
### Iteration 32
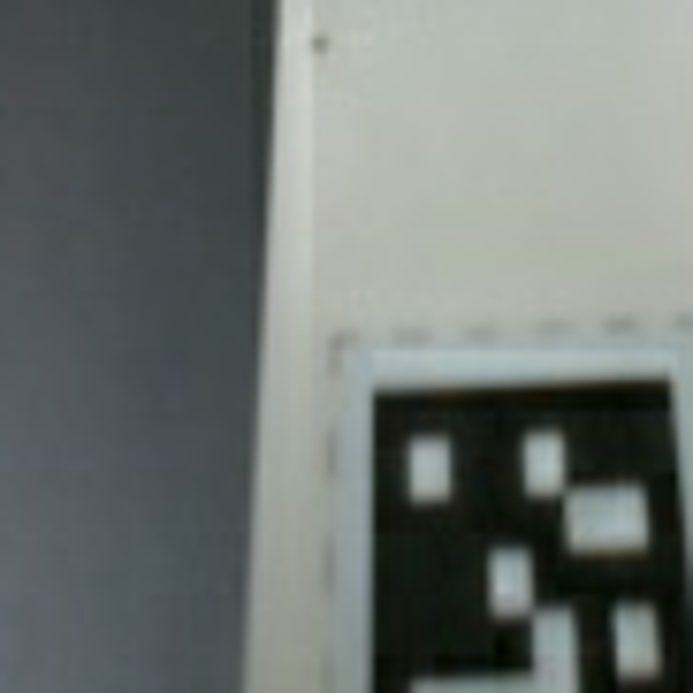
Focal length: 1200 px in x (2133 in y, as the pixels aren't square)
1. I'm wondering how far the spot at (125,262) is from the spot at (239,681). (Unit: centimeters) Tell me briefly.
Just about 4.7 cm.

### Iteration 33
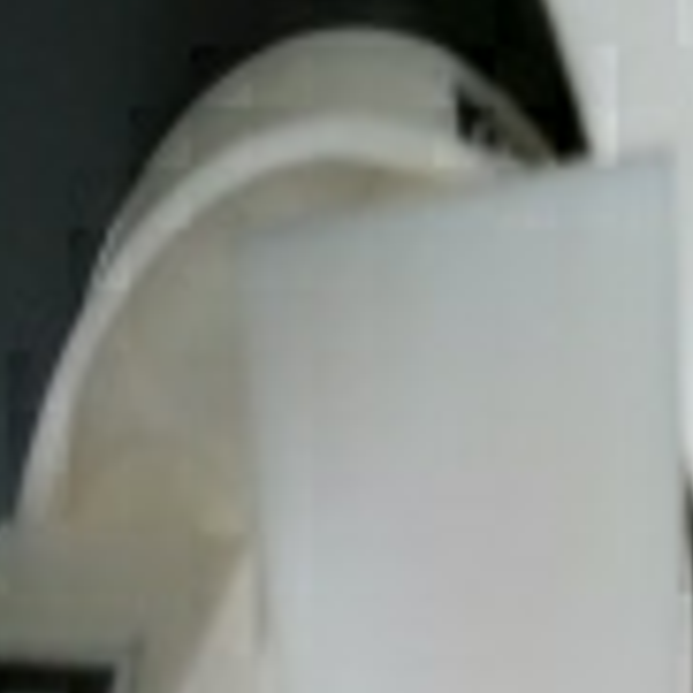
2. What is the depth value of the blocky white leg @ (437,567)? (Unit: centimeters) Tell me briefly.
Around 9.6 cm.
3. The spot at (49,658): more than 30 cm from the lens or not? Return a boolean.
false

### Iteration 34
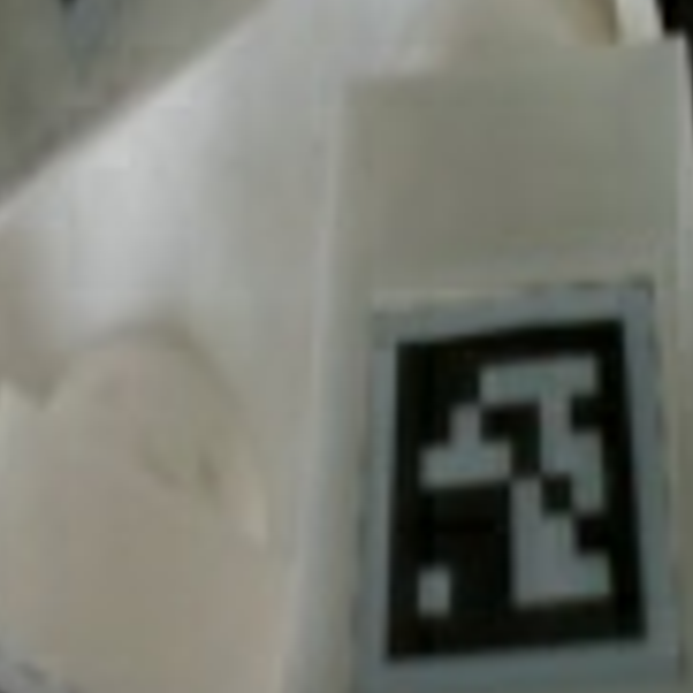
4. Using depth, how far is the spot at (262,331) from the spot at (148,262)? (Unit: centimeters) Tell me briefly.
About 1.6 cm apart.
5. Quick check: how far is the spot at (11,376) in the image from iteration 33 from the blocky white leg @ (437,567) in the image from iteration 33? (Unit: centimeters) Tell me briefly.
Roughly 12.1 cm.

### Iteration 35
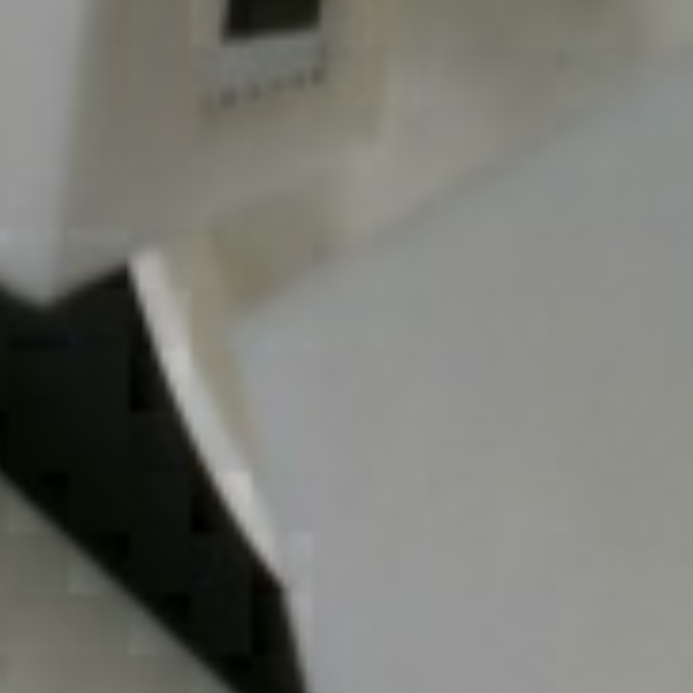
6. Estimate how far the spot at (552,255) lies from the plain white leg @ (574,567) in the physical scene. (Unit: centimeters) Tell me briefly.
It's about 1.1 cm.

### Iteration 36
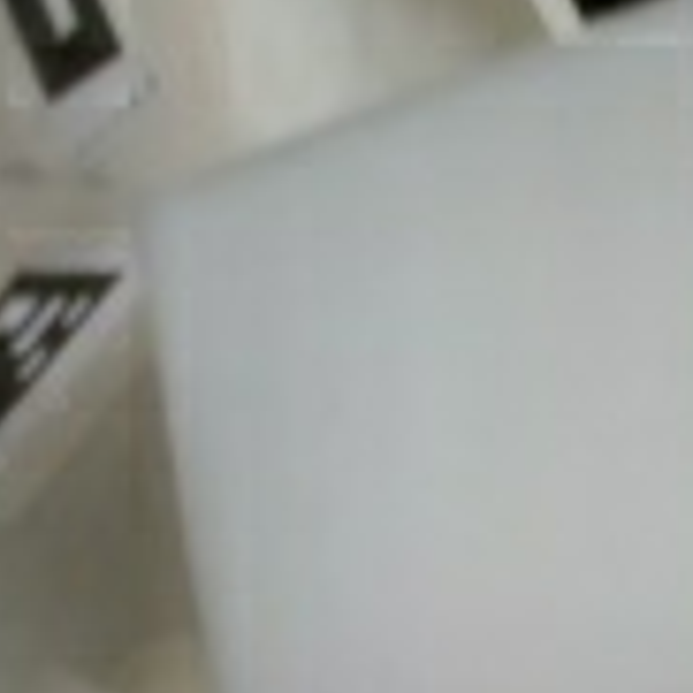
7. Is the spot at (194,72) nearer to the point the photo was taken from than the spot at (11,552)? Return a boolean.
true
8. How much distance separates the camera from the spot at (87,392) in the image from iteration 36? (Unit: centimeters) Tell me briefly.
Estimated at 15.3 cm.
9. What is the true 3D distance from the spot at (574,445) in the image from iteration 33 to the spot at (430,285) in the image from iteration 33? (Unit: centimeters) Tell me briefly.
They're about 1.4 cm apart.
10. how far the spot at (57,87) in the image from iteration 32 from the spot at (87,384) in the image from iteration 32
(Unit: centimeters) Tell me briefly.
2.9 cm or so.
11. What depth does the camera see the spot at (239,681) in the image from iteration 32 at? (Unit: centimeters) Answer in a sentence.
The spot at (239,681) in the image from iteration 32 sits about 22.0 cm away.
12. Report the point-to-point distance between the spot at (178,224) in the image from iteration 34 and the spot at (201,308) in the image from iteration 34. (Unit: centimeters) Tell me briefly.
Best guess: 0.7 cm.
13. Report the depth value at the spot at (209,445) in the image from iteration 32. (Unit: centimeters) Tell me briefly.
Its depth is about 21.3 cm.
